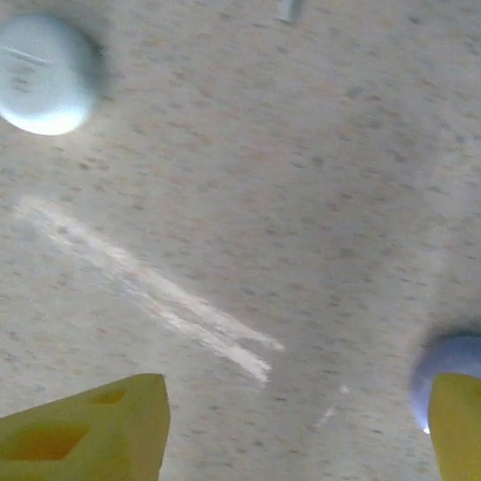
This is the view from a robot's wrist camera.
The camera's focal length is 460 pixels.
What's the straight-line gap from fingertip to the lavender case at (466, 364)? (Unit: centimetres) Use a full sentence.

The separation between the fingertips and the lavender case at (466, 364) measures 11.9 centimetres.

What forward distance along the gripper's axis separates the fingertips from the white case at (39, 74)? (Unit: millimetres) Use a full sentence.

Moving straight along its axis, the tool tip reaches the level of the white case at (39, 74) after 127 millimetres.

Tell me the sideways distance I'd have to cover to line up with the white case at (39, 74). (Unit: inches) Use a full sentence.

The left/right displacement of the white case at (39, 74) relative to the tool tip is 4.2 inches to the left.

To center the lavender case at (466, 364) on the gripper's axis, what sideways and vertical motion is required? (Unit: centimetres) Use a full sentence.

The alignment correction needed for the lavender case at (466, 364) in the gripper's frame is 7.0 centimetres to the right and 6.1 centimetres down.

